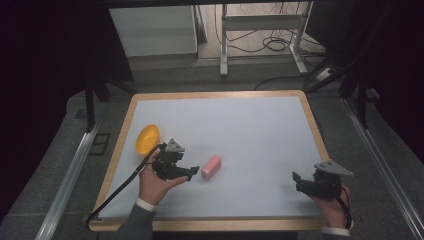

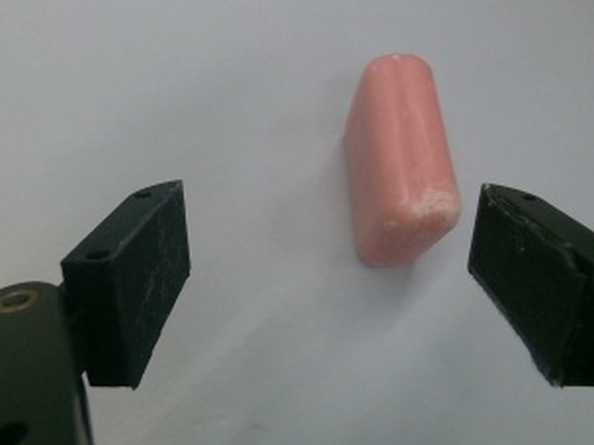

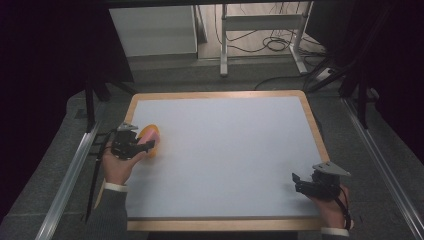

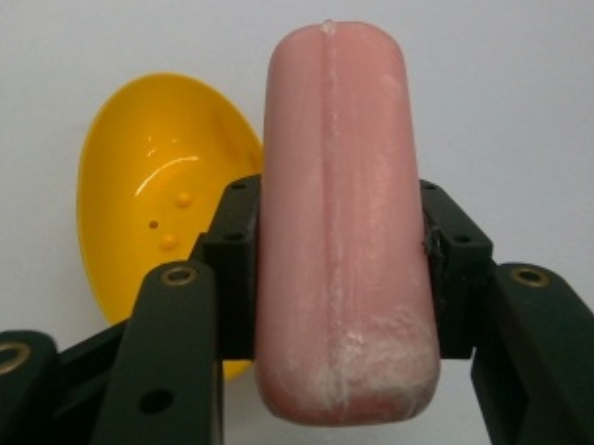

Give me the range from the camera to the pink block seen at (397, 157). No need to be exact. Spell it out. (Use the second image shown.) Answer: Six inches
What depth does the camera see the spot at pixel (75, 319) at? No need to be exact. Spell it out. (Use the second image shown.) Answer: Three inches
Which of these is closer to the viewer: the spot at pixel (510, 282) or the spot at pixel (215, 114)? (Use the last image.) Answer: The spot at pixel (510, 282)
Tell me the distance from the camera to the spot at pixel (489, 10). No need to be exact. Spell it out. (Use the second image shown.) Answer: Ten inches
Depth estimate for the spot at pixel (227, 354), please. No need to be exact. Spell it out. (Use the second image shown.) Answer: Seven inches
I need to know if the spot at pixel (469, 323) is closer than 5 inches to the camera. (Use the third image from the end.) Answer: Nope
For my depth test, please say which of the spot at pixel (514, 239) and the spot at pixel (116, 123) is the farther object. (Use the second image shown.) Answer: The spot at pixel (116, 123)
